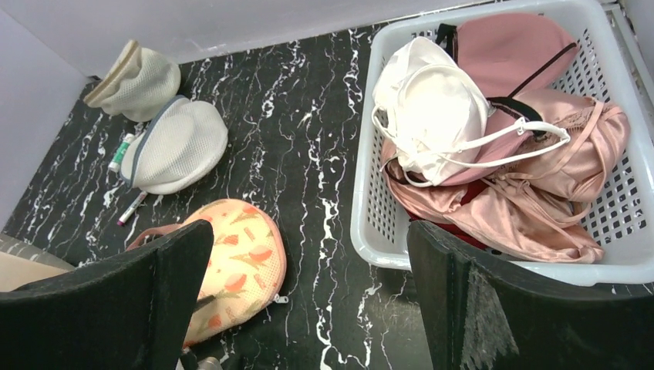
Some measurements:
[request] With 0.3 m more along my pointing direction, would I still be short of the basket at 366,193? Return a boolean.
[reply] false
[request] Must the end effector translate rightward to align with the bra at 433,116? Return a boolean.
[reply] true
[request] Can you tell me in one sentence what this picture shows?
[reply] A gripper's dark jaws are over a black marbled surface with a pale plastic basket of bras and other soft garments, two whitish mesh pouches and an orange patterned pouch.
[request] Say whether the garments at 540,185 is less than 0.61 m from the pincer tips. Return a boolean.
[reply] true
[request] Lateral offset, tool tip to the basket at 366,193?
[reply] I'd say 0.052 m right.
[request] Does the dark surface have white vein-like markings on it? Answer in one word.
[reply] Yes
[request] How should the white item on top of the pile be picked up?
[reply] Grip it gently by its fabric and lift slowly so its thin straps don't snag on the other items.
